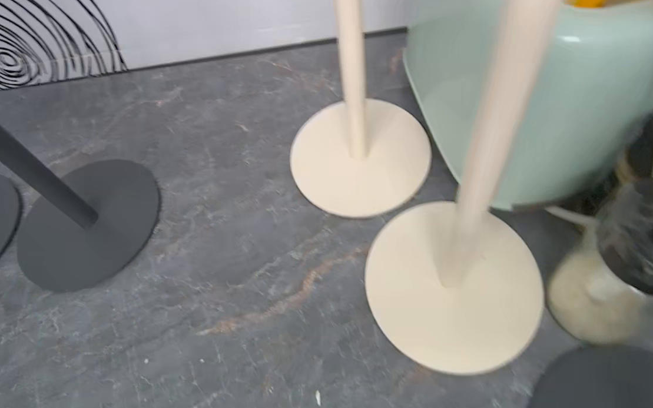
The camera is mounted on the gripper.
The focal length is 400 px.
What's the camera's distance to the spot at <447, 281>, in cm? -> 30.6cm
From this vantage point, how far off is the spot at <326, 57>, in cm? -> 48.9cm
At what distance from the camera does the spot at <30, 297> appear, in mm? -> 363mm
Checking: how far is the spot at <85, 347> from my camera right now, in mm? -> 331mm
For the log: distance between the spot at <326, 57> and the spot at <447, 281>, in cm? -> 30.2cm
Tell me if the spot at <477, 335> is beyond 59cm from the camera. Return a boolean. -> False
